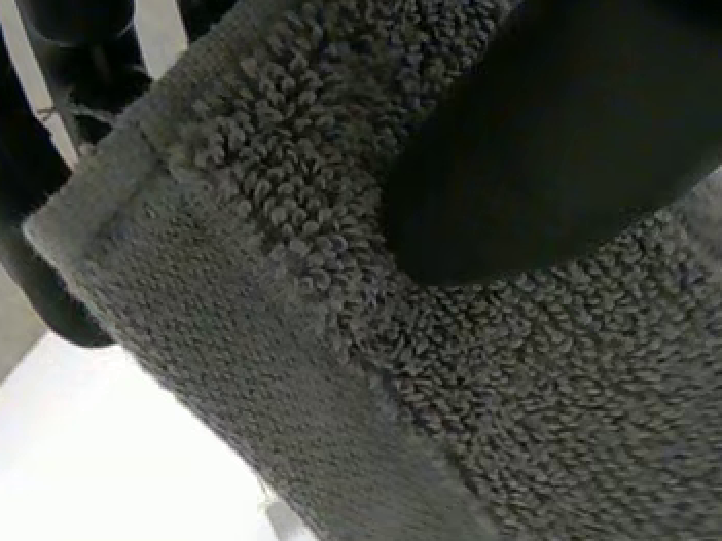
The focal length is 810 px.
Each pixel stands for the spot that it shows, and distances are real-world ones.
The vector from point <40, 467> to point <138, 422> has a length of 9.6 centimeters.
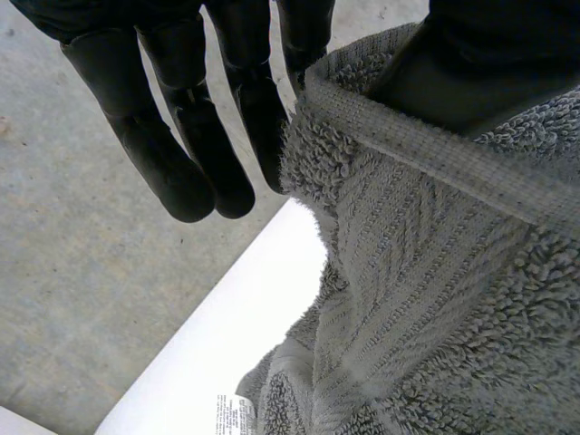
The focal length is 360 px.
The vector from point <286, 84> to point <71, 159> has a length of 39.8 centimeters.
